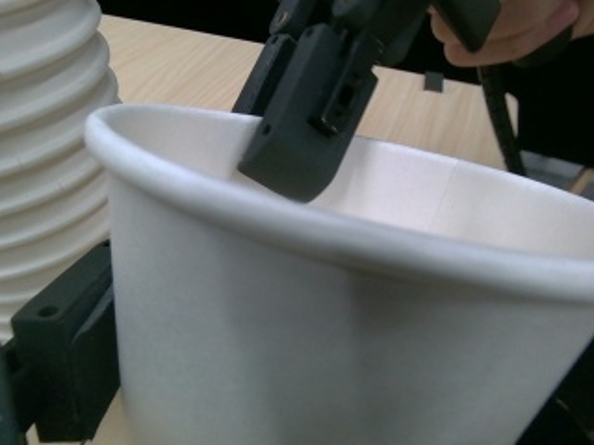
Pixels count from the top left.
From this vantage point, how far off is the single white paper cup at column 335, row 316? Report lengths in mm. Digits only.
44

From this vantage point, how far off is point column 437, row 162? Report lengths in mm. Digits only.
104

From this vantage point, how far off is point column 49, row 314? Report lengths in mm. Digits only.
64

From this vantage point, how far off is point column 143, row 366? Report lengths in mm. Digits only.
60

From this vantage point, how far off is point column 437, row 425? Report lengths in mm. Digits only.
50

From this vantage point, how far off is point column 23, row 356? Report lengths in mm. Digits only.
62

